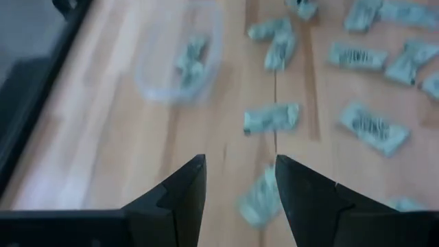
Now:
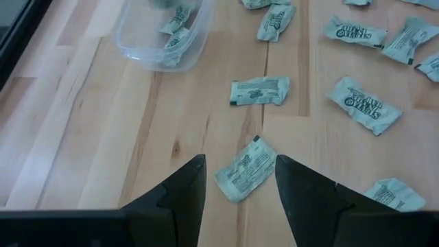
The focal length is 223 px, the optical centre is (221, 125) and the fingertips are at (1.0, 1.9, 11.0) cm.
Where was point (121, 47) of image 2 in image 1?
[140, 85]
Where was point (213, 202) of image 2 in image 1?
[236, 227]
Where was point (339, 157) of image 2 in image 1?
[351, 179]
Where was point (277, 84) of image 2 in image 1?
[287, 111]
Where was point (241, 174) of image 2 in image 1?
[260, 201]
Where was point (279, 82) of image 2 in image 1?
[289, 109]
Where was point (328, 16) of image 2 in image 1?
[329, 41]
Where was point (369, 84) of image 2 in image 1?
[375, 106]
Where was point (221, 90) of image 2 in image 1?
[234, 118]
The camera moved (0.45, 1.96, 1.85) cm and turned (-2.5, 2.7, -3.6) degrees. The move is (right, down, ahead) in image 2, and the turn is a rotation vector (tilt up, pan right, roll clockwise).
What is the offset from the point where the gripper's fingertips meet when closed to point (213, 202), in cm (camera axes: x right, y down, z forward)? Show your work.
Match in image 1: (236, 227)
Lens distortion: small
Corrected for the turn = (236, 227) rotated by (2.5, -2.7, 3.6) degrees = (219, 216)
Disparity in y = 216 - 202 = 14 px
Pixels from centre = 216 - 125 = 91 px
Depth = (focal length * move down - pixels from centre * move ahead) / disparity = (223 * 1.96 - 91 * 1.85) / 14 = (437.08 - 168.35) / 14 = 268.73 / 14 = 19.2 cm
Right of the camera = (x - centre x) * depth / focal length = (213 - 221) * 19.2 / 223 = -0.7 cm
Down from the camera = (y - centre y) * depth / focal length = (202 - 125) * 19.2 / 223 = 6.6 cm
Offset = (right, down, depth) - fingertips = (-0.7, 6.6, 19.2) - (1.0, 1.9, 11.0) = (-1.7, 4.7, 8.2) cm
Between the fingers? no
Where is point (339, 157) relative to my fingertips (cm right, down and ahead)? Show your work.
Match in image 1: (351, 179)
Lens distortion: small
Corrected for the turn = (351, 179) rotated by (2.5, -2.7, 3.6) degrees = (333, 175)
Disparity in y = 175 - 157 = 18 px
Pixels from centre = 175 - 125 = 50 px
Depth = (focal length * move down - pixels from centre * move ahead) / disparity = (223 * 1.96 - 50 * 1.85) / 18 = (437.08 - 92.5) / 18 = 344.58 / 18 = 19.1 cm
Right of the camera = (x - centre x) * depth / focal length = (339 - 221) * 19.1 / 223 = 10.1 cm
Down from the camera = (y - centre y) * depth / focal length = (157 - 125) * 19.1 / 223 = 2.7 cm
Offset = (right, down, depth) - fingertips = (10.1, 2.7, 19.1) - (1.0, 1.9, 11.0) = (9.1, 0.8, 8.1) cm
Between the fingers? no
